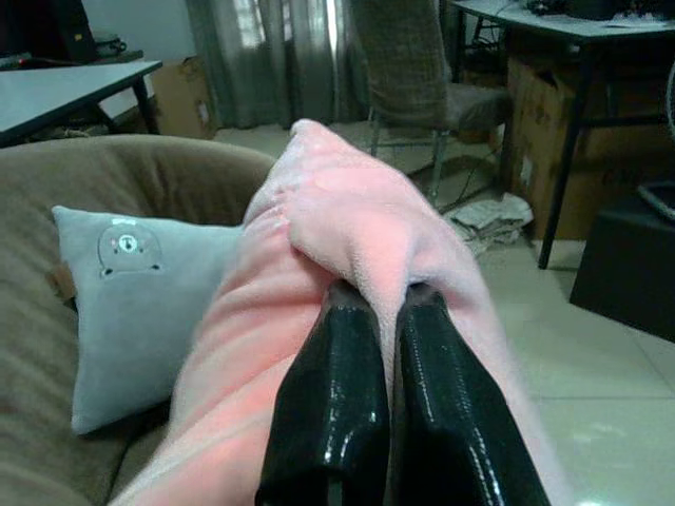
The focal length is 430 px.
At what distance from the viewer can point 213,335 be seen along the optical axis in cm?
13.3

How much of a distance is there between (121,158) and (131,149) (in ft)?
0.082

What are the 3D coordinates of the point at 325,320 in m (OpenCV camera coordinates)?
(-0.003, 0.012, 0.074)

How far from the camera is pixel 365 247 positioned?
0.092m

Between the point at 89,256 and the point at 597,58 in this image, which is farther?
the point at 597,58

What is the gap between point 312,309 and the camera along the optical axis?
11.2 cm

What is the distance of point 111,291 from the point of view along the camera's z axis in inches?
19.36

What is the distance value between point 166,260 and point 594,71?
3.812 ft

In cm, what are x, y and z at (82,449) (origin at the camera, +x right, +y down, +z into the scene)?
(-28.2, 21.5, 47.3)

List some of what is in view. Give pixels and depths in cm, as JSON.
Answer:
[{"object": "pale grey rectangular pillow", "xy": [138, 306], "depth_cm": 49.7}, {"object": "small round bear-like emblem", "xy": [130, 248], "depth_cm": 52.8}]

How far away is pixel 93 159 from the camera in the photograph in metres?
0.640

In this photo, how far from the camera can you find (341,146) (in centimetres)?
23.6

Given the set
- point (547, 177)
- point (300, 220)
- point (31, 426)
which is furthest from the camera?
point (547, 177)

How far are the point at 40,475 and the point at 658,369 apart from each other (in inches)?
47.40

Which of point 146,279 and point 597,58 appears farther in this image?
point 597,58

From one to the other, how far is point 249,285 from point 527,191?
5.073ft

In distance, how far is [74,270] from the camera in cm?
50.8

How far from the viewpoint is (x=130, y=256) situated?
521 millimetres
